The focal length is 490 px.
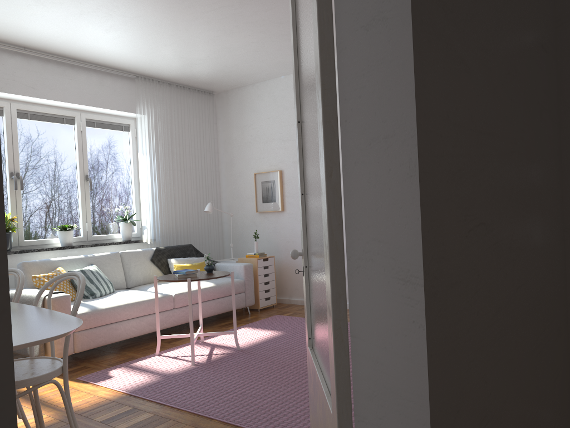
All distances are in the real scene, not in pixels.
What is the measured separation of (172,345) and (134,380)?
99cm

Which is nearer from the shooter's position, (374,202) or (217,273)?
(374,202)

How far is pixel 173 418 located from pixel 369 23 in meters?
2.76

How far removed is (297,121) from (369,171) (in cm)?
45

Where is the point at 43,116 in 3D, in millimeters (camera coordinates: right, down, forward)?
(-2574, -1126, 5253)

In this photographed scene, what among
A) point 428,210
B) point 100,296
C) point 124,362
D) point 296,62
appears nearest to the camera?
point 428,210

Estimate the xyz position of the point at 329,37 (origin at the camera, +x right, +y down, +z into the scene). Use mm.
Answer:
(57, -233, 622)

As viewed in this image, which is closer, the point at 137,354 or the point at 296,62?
the point at 296,62

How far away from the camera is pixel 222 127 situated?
6.94 metres

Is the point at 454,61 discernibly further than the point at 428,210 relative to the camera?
Yes

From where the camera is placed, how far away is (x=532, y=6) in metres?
1.16

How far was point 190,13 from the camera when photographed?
4223 millimetres

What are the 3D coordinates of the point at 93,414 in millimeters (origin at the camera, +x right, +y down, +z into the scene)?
(-1160, 1162, 2995)

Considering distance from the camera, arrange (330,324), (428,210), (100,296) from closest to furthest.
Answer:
1. (428,210)
2. (330,324)
3. (100,296)

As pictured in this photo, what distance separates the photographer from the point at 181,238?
6.31 m

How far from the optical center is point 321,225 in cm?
76

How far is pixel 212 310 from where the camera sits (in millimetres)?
5241

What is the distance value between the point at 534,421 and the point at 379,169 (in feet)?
2.52

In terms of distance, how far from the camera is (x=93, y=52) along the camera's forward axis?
16.6 feet

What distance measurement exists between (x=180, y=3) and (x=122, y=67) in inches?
73.7

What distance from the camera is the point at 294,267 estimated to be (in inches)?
248

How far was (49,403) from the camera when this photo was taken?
321 centimetres

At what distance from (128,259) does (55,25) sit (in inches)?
93.9
